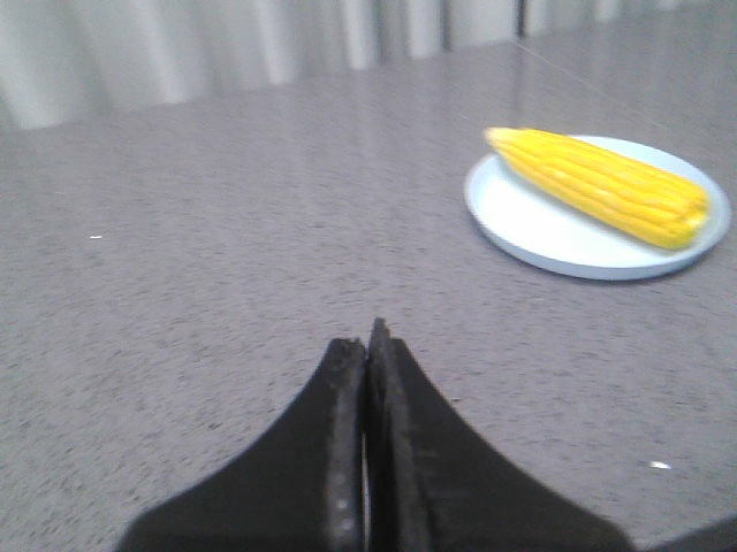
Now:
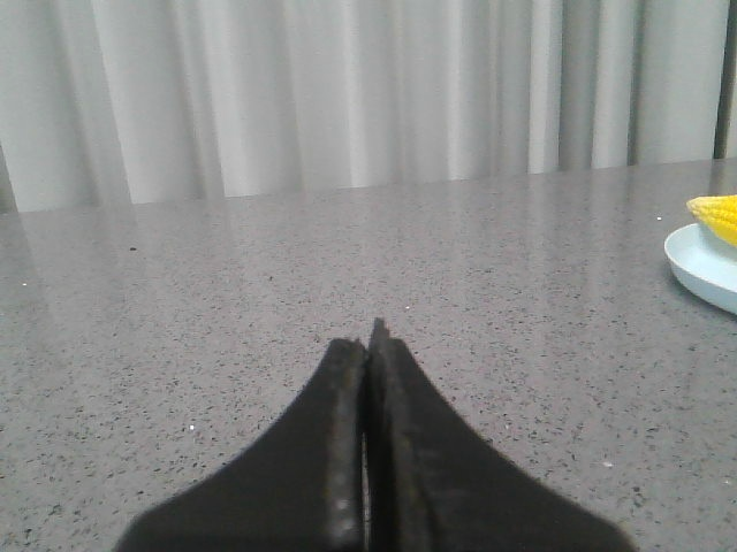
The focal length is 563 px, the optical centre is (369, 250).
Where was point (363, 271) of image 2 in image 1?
[198, 243]
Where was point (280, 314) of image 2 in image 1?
[119, 318]
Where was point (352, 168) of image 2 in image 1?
[165, 86]
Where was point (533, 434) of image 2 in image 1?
hidden
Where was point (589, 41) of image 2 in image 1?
out of view
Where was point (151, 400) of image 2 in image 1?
[5, 458]
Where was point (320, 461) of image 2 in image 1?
on the gripper
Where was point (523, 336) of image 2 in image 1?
[354, 309]
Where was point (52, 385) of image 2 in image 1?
out of view
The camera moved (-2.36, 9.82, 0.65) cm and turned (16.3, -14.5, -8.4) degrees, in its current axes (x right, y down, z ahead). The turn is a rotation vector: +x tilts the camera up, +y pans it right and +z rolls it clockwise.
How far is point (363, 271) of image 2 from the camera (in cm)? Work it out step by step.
Match in image 1: (198, 243)
Lens distortion: small
With the camera's turn undone = (198, 243) rotated by (-16.3, 14.5, 8.4) degrees = (334, 389)
Parallax in y = 389 - 271 = 118 px
Pixels from centre = 389 - 250 = 139 px
Depth = (focal length * move down - pixels from centre * move ahead) / parallax = (563 * 9.82 - 139 * 0.65) / 118 = (5528.66 - 90.35) / 118 = 5438.31 / 118 = 46.1 cm
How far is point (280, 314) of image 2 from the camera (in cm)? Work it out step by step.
Match in image 1: (119, 318)
Lens distortion: small
With the camera's turn undone = (119, 318) rotated by (-16.3, 14.5, 8.4) degrees = (246, 451)
Parallax in y = 451 - 314 = 137 px
Pixels from centre = 451 - 250 = 201 px
Depth = (focal length * move down - pixels from centre * move ahead) / parallax = (563 * 9.82 - 201 * 0.65) / 137 = (5528.66 - 130.65) / 137 = 5398.01 / 137 = 39.4 cm
